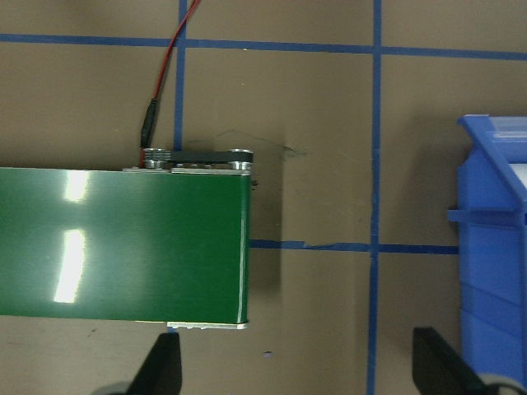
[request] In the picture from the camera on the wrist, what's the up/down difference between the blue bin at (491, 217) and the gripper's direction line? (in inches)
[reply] up: 0.7
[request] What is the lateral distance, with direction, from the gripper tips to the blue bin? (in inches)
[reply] right: 8.2
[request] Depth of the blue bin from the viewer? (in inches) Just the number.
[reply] 14.7
